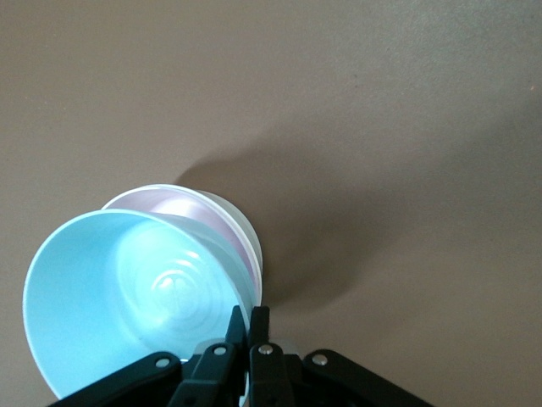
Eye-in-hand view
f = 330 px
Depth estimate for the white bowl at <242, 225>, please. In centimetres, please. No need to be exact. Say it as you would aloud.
twenty-two centimetres
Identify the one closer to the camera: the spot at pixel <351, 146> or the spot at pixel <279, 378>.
the spot at pixel <279, 378>
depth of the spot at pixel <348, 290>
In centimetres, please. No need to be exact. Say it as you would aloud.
twenty-two centimetres
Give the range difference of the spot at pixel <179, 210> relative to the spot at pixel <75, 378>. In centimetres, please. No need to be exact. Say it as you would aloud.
six centimetres
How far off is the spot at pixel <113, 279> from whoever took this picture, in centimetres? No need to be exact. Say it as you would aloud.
eighteen centimetres
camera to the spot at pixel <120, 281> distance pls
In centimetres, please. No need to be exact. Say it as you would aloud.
eighteen centimetres
